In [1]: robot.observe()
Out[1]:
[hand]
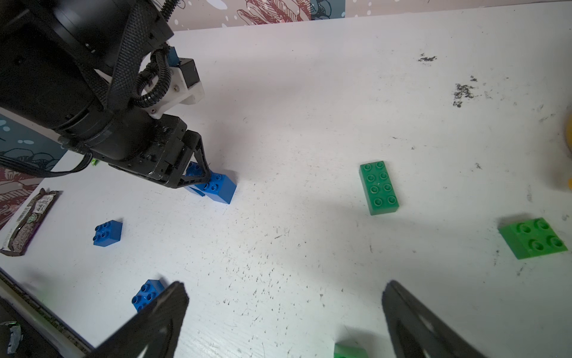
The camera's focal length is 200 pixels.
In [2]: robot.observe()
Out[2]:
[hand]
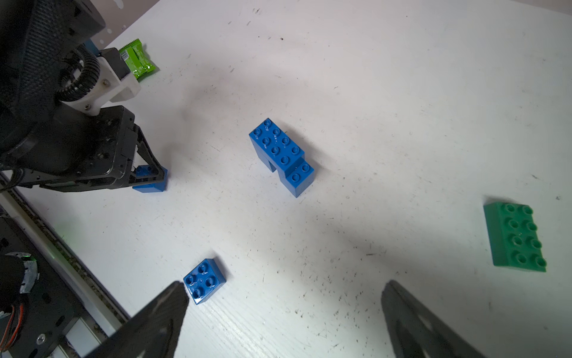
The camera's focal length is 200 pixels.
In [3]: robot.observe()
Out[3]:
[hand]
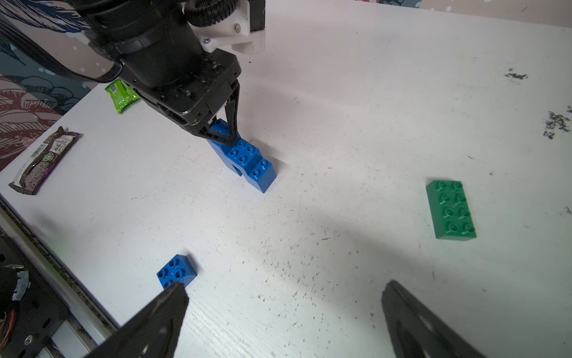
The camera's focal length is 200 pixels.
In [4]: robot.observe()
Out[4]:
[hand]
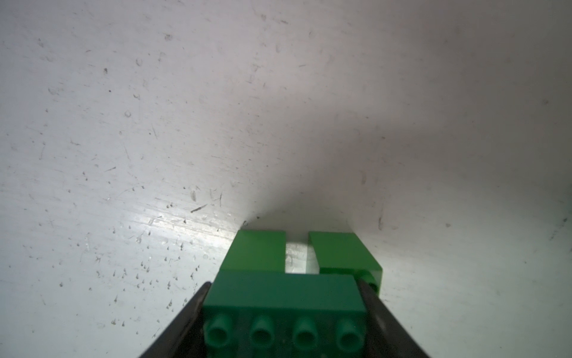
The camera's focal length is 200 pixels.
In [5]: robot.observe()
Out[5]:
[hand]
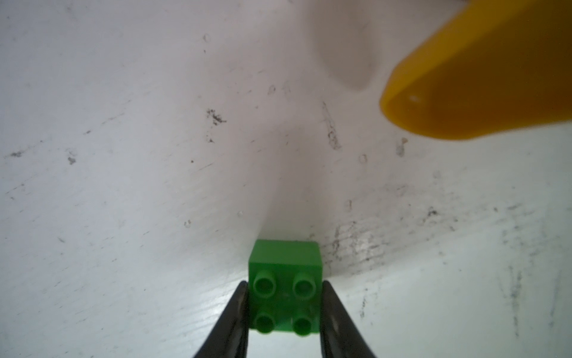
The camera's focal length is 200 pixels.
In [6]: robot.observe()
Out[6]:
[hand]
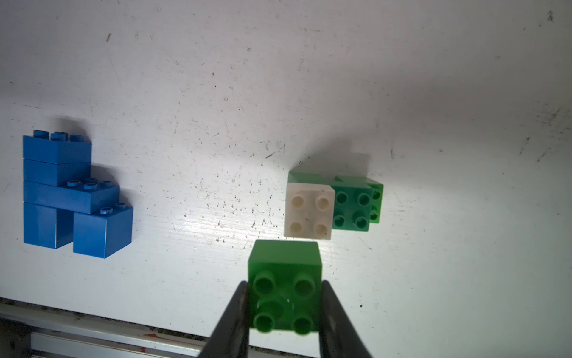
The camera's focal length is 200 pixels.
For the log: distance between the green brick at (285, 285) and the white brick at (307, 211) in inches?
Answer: 2.2
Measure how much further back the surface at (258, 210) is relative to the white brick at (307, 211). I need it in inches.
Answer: 3.0
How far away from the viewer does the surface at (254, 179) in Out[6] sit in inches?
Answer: 8.1
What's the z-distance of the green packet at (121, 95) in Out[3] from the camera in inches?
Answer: 16.6
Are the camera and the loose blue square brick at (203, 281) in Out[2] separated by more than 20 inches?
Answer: no
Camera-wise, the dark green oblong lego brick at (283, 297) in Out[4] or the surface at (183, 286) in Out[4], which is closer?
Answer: dark green oblong lego brick at (283, 297) in Out[4]
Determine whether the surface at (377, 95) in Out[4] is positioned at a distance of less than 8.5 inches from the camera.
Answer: yes
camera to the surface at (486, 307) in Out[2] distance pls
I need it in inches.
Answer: 8.1
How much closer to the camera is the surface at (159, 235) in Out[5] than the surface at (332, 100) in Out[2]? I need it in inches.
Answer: 8.3
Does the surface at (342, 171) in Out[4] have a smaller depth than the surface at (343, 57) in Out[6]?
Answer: yes
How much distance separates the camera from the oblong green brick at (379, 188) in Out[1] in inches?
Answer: 10.3
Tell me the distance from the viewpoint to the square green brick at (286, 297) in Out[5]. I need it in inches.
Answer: 3.3
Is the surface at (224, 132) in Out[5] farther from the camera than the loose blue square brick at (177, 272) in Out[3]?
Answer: no
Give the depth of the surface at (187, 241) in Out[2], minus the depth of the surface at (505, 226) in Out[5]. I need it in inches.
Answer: 6.4
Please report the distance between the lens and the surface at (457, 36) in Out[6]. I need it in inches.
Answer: 7.2
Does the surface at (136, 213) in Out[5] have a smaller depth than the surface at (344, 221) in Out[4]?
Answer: yes
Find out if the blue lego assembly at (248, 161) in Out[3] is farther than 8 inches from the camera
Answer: yes
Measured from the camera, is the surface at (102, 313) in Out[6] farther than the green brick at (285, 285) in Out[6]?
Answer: yes
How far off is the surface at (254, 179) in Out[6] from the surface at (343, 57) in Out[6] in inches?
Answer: 5.4
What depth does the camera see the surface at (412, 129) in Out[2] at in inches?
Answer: 11.2
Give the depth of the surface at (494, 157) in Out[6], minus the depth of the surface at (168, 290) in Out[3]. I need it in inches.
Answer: 4.4
